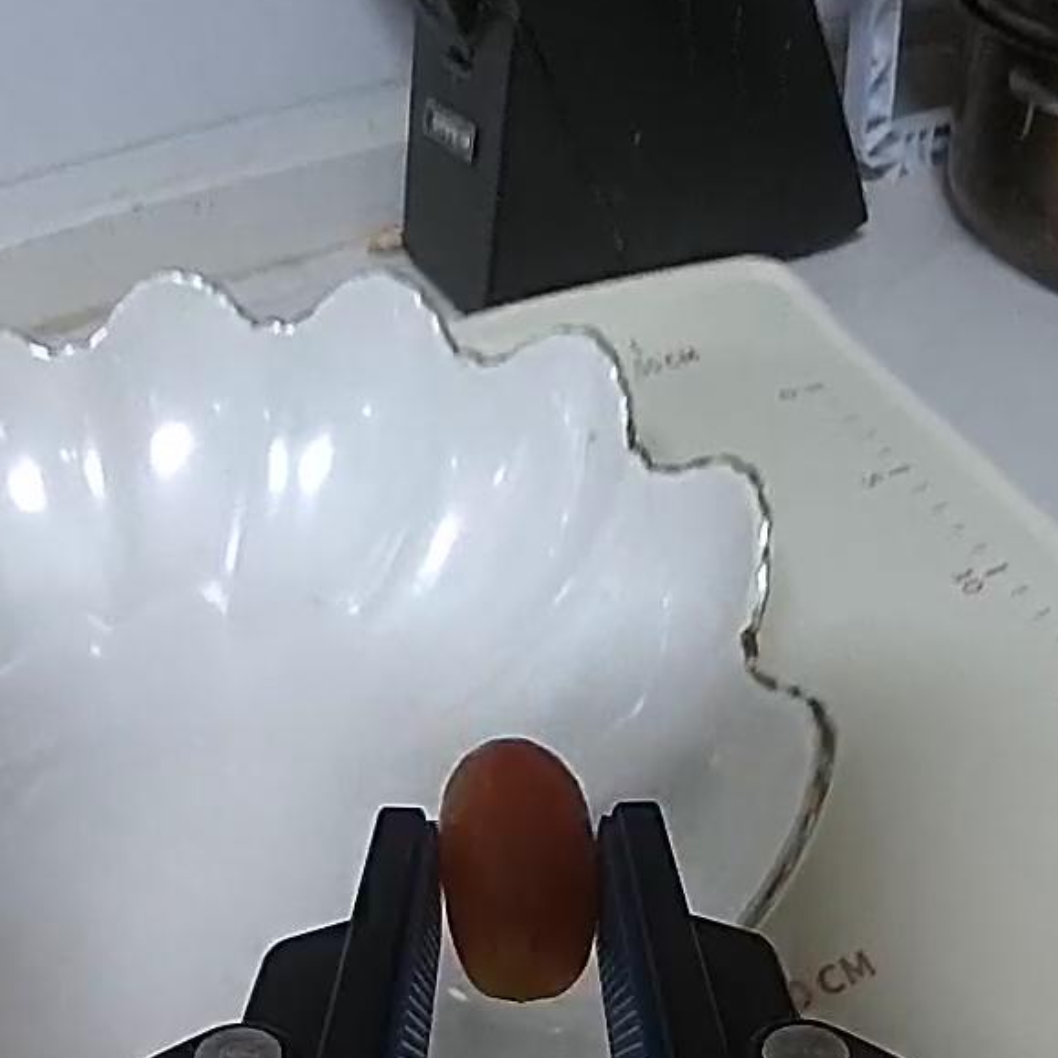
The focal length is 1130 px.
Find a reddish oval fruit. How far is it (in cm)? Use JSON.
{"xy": [518, 868], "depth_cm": 11.7}
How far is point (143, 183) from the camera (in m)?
0.424
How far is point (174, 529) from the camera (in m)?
0.294
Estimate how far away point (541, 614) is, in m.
0.255
